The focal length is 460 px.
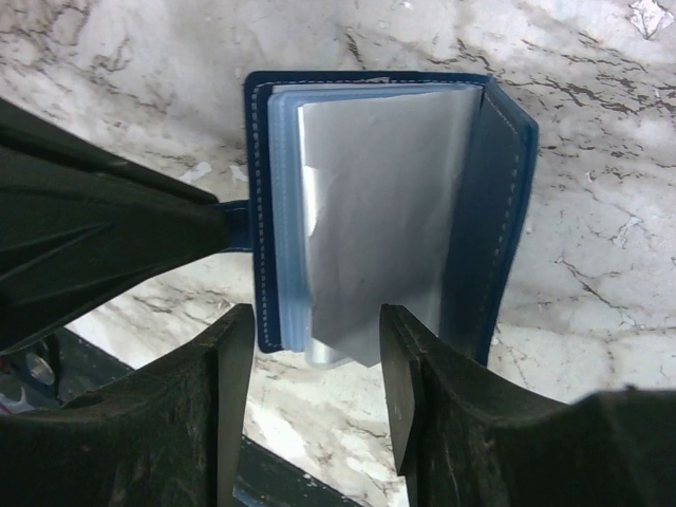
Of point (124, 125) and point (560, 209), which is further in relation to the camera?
point (124, 125)

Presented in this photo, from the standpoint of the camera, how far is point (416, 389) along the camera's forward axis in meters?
0.09

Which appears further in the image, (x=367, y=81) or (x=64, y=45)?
(x=64, y=45)

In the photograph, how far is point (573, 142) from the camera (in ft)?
0.49

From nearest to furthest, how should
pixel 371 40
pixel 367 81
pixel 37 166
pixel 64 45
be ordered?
pixel 37 166
pixel 367 81
pixel 371 40
pixel 64 45

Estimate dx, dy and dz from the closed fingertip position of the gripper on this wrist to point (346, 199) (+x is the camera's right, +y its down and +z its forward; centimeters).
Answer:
(0.9, -3.6, -0.7)

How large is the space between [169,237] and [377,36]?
9.9cm

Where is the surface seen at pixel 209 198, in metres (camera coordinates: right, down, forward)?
(-0.042, -0.018, 0.152)

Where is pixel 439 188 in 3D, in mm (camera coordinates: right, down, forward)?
(34, -21, 151)

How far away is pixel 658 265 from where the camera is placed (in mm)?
153

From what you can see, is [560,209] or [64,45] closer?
[560,209]

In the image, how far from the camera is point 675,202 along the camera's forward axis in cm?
14.4

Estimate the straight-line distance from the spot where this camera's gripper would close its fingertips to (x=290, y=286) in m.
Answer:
0.01

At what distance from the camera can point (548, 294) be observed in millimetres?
173

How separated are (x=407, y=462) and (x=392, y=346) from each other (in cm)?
3.2

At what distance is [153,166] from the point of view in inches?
9.08

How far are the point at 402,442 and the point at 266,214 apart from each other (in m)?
0.08

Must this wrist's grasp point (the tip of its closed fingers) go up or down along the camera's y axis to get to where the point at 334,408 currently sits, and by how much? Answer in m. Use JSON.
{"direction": "down", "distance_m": 0.066}

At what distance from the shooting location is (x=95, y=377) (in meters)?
0.35

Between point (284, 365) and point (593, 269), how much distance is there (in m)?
0.16

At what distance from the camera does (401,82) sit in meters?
0.14

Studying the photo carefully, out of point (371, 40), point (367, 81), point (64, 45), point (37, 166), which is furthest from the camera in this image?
point (64, 45)

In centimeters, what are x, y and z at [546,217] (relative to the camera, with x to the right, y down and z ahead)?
(7.4, -1.3, 16.2)

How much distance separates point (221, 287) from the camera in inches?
9.75

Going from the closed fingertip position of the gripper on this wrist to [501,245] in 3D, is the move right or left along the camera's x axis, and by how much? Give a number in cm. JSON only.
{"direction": "right", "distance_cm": 4.8}

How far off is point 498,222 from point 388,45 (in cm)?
8.1

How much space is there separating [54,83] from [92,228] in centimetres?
15.5
